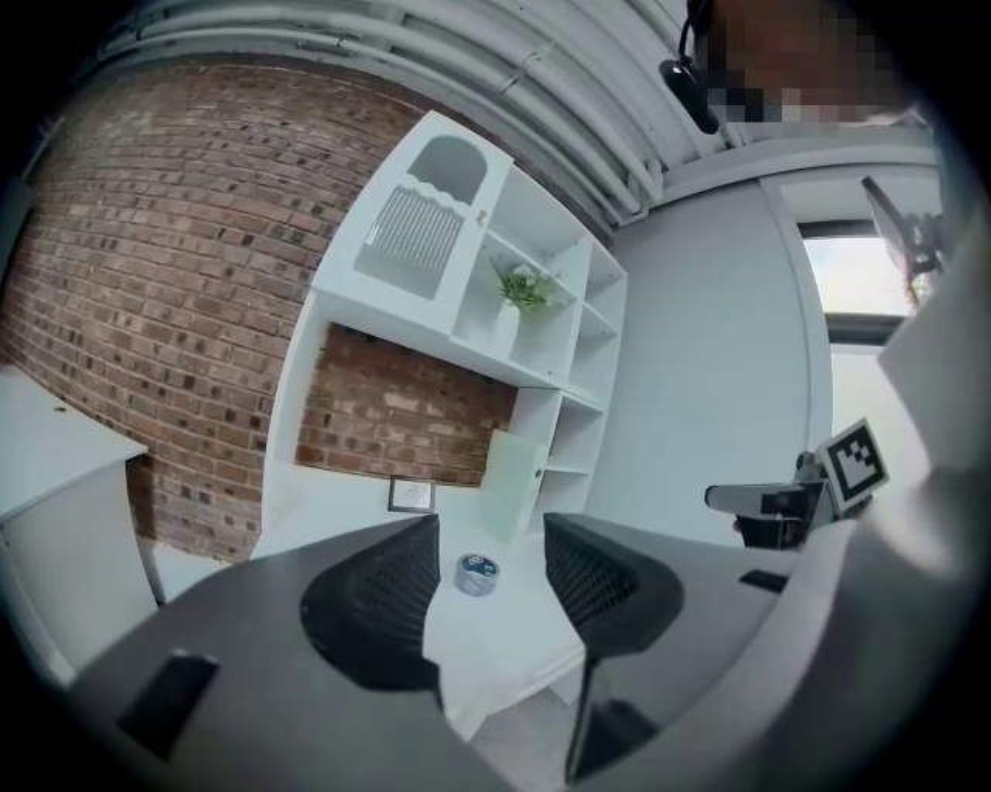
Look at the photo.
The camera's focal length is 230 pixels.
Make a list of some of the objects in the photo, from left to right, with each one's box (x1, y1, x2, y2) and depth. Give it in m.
- white shelf cabinet: [263, 113, 626, 531]; 0.459 m
- picture frame: [387, 476, 435, 514]; 0.694 m
- blue tape roll: [455, 554, 500, 597]; 0.400 m
- white vase: [491, 302, 520, 359]; 0.674 m
- green plant: [496, 265, 557, 312]; 0.646 m

